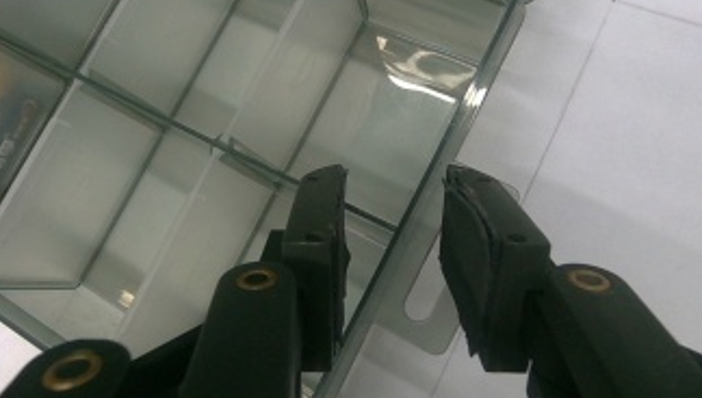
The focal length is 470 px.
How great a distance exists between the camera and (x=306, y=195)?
90 mm

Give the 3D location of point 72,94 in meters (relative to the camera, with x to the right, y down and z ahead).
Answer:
(-0.075, -0.028, 0.127)

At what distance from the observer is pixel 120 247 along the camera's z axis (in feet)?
0.53

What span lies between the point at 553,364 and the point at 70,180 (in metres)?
0.14

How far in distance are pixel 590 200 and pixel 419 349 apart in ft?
0.22

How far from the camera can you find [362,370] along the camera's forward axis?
0.14 metres

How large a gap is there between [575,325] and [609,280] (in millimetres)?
14

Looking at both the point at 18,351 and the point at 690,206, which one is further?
the point at 18,351

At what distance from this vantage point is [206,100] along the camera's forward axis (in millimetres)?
164

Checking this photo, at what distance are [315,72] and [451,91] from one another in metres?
0.04

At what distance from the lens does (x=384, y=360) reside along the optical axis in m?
0.14

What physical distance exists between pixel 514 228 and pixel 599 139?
0.08m

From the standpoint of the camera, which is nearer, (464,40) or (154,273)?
(154,273)

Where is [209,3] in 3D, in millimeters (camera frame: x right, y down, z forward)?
(-47, -66, 157)

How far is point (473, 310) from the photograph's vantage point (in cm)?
8.2

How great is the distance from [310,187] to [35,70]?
133mm

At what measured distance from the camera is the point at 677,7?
0.459 ft

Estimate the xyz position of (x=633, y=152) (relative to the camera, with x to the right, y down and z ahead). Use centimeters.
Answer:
(8.2, -1.4, 13.5)

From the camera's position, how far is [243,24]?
16.6 centimetres

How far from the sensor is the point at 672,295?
12.7cm

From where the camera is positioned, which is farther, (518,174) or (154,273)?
(518,174)
